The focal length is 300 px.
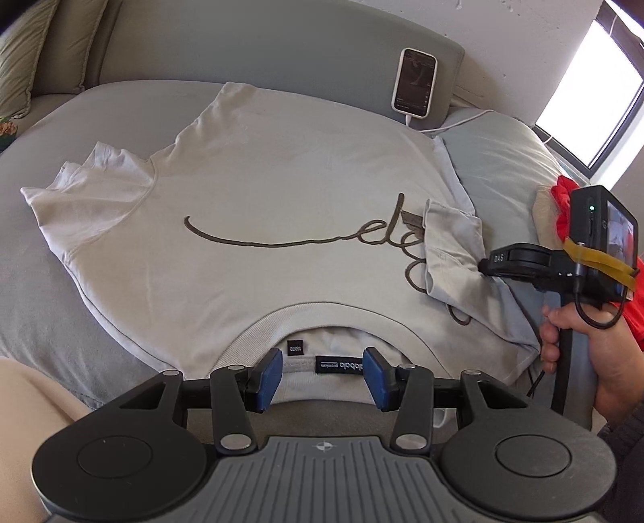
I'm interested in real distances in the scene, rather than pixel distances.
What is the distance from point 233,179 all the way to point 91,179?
0.498ft

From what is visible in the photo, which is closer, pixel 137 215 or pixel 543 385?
pixel 137 215

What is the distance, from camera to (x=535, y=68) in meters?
0.51

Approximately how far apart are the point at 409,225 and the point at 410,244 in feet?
0.10

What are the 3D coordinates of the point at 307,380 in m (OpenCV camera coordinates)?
(-0.010, 0.058, 0.171)

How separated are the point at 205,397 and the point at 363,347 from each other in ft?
0.39

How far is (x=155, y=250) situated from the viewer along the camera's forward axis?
0.19 m

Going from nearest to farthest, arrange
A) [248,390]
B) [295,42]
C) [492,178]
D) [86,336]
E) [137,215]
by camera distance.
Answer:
[248,390] < [86,336] < [137,215] < [492,178] < [295,42]

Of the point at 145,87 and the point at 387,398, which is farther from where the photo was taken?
the point at 145,87

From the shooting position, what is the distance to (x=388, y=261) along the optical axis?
0.25 metres

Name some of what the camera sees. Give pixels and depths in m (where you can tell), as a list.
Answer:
- beige T-shirt [261, 181]: 0.293 m
- bright window [591, 105]
- white charging cable [455, 124]
- rough white plaster wall [520, 48]
- olive cushion [19, 68]
- phone [414, 81]: 0.505 m

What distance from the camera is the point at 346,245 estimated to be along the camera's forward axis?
0.839ft

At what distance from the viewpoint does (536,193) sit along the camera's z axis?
369 mm

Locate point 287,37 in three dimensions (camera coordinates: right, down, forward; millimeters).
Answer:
(-79, -514, 466)

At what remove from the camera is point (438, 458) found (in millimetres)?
54

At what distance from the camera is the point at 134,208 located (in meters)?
0.21

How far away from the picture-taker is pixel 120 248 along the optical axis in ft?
0.59

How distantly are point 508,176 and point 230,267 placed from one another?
447mm
